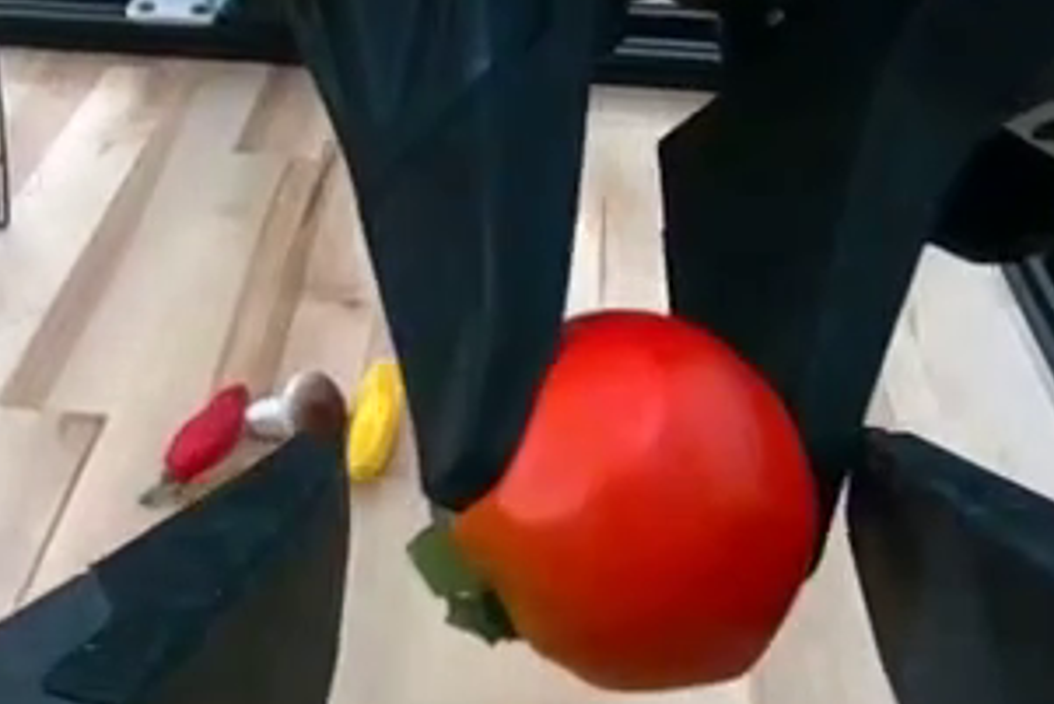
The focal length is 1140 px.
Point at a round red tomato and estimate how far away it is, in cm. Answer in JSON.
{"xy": [635, 541], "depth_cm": 8.9}
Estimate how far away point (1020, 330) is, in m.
0.475
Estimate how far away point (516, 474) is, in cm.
9.3
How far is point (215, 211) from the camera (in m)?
0.516
